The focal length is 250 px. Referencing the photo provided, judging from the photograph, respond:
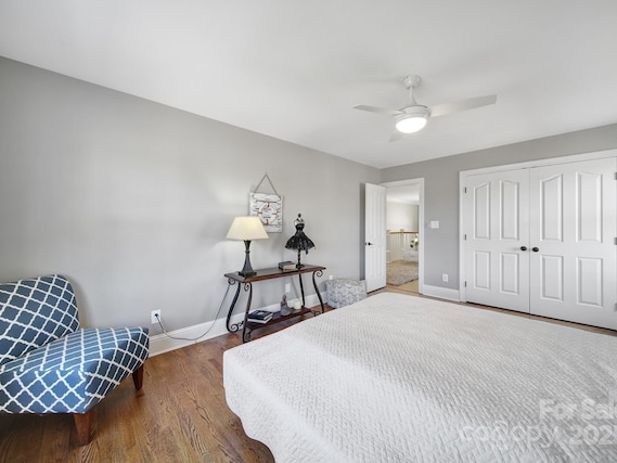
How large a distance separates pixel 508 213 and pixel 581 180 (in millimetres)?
768

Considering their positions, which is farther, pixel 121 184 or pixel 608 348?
pixel 121 184

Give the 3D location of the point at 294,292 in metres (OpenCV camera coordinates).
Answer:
(-0.21, 0.86, 3.46)

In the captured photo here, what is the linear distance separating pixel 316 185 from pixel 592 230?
336 centimetres

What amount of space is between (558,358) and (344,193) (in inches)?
128

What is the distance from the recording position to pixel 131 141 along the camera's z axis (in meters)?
2.15

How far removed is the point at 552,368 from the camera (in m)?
1.09

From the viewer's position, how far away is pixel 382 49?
5.37 ft

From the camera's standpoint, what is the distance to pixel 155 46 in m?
1.60

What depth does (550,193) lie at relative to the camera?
3189 millimetres

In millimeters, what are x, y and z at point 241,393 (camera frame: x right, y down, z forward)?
(-323, 769, 1167)

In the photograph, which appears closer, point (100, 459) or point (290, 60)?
point (100, 459)

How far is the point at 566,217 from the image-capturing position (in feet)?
10.1

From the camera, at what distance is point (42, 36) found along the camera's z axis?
1.51 meters

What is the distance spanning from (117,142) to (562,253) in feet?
16.4

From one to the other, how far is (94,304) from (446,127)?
3892 mm

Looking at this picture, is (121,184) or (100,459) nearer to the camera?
(100,459)

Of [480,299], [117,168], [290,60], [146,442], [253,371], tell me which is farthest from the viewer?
[480,299]

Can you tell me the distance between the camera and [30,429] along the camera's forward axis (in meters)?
1.41

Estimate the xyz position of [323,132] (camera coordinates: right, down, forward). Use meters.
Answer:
(0.18, -1.21, 3.03)

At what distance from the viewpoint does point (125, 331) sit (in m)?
1.65

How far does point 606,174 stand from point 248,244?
4.12 metres

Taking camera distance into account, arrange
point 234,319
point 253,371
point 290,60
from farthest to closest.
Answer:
point 234,319
point 290,60
point 253,371
